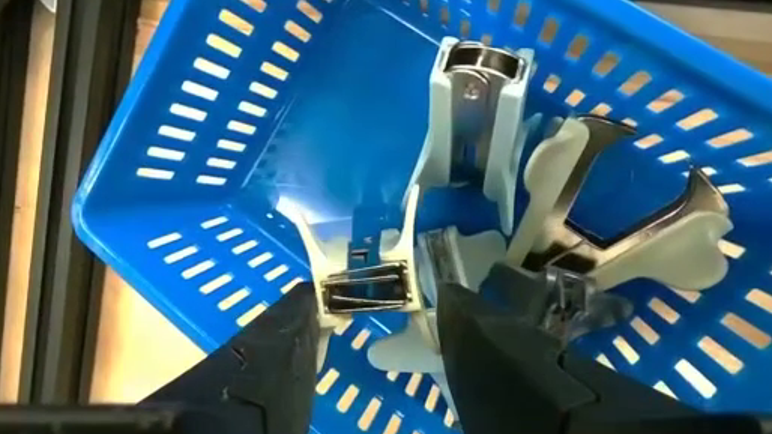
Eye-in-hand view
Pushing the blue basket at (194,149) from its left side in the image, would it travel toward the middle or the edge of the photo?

the middle

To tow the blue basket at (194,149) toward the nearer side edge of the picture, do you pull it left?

yes

